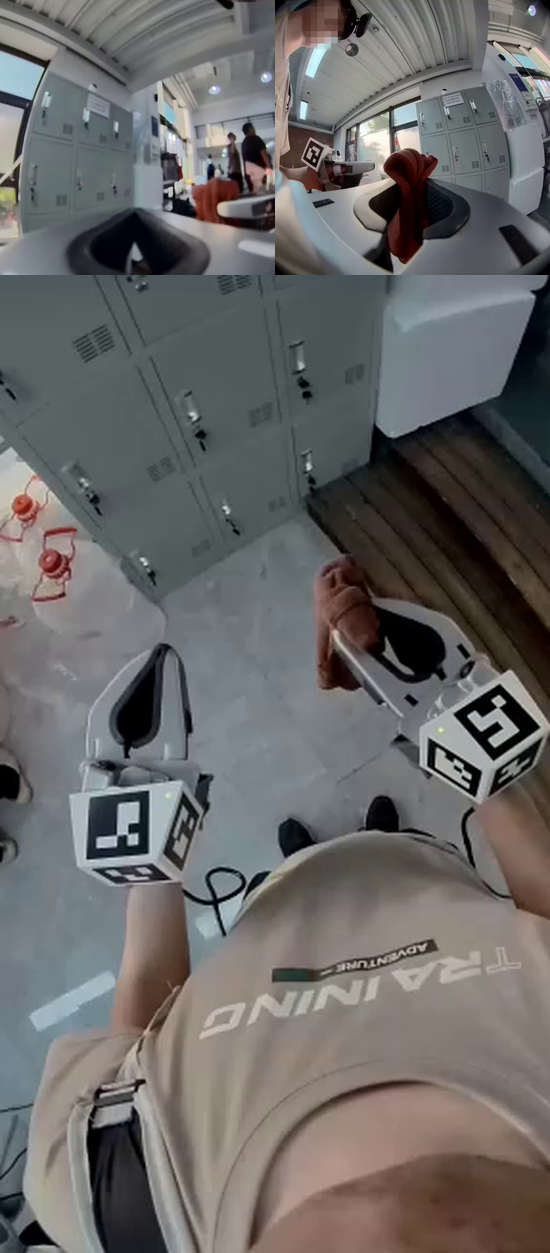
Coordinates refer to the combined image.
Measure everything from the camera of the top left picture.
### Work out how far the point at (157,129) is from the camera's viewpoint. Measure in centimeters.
About 282.3 cm.

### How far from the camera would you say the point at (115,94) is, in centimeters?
About 186.4 cm.

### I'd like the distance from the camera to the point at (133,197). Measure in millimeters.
About 1081 mm.

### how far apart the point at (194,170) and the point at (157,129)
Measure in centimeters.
About 355.2 cm.

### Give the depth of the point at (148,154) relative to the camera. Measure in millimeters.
About 1634 mm.

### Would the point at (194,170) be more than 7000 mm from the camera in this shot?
No.

